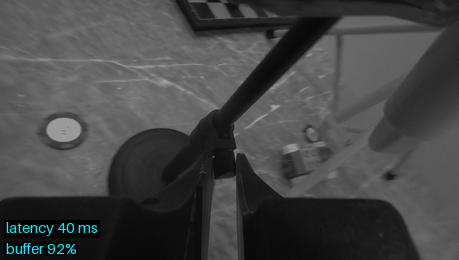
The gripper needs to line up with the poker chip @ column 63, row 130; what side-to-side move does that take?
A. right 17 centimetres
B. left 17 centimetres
B.
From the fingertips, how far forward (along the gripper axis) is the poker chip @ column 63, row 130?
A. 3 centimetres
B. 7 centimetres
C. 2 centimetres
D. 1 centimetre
B.
